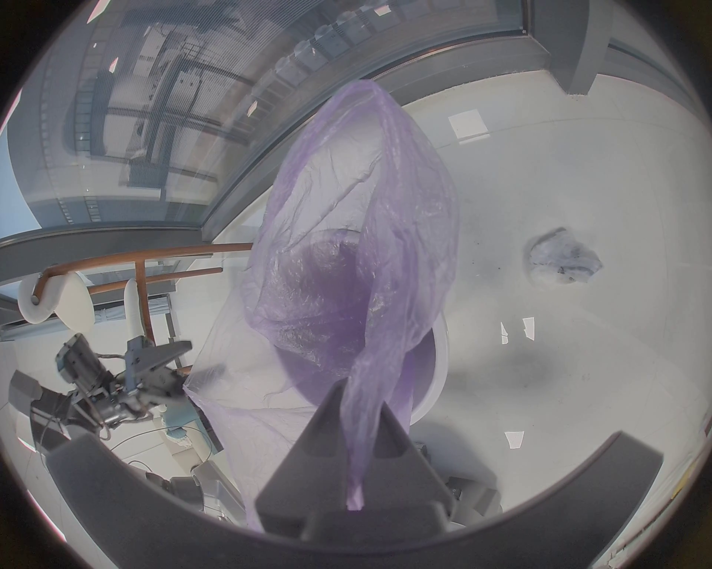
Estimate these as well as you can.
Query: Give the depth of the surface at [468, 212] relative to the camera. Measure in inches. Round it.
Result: I'd say 12in.
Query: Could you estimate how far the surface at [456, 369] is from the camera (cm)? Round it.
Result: The surface at [456, 369] sits about 34cm away.
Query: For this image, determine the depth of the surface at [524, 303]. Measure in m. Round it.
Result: Approximately 0.27m.
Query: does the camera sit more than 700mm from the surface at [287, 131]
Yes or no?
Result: No
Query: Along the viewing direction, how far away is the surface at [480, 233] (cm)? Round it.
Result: Looks like 30cm.
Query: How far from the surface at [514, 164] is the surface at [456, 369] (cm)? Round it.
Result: Close to 41cm.
